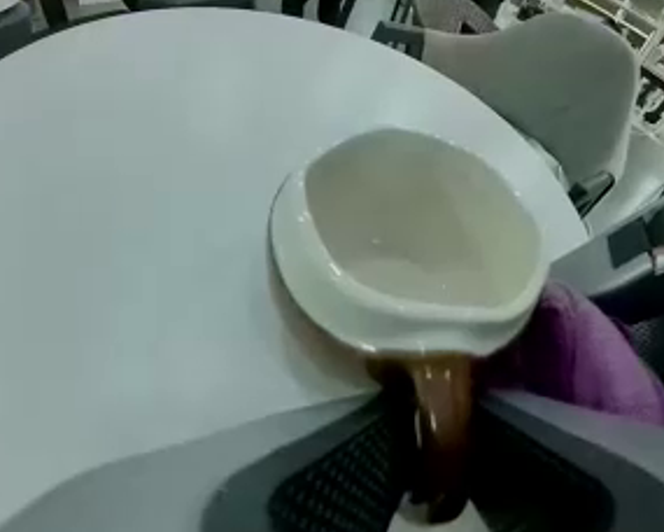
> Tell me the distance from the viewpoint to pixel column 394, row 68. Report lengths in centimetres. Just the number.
32.2
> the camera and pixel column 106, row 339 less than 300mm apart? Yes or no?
Yes.
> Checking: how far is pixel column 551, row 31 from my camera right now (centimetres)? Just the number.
50.6
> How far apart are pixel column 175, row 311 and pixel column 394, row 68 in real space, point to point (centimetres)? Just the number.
30.4
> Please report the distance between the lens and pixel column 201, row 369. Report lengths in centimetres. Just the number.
14.5
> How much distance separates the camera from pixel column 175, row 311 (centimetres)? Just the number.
15.6
